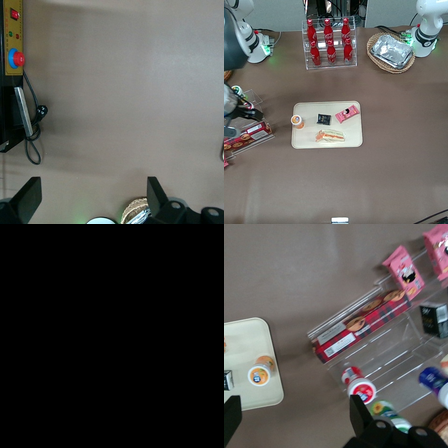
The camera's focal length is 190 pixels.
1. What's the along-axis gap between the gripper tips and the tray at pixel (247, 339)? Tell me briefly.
35.7 cm ahead.
